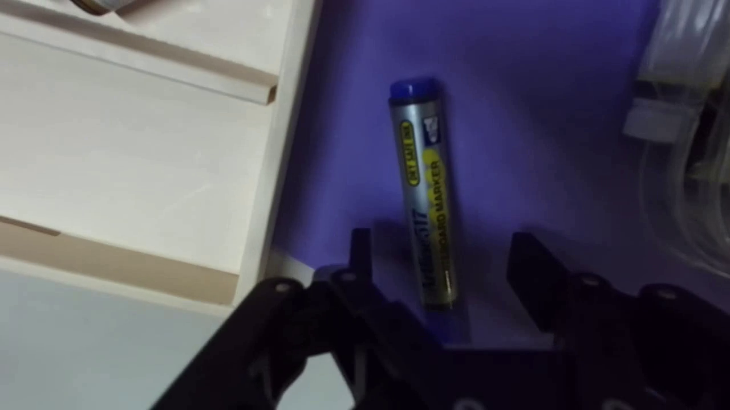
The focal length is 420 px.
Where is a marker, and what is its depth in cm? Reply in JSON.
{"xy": [425, 183], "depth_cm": 15.5}
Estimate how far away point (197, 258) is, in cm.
18.3
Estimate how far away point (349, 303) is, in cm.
10.8
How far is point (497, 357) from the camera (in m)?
0.094
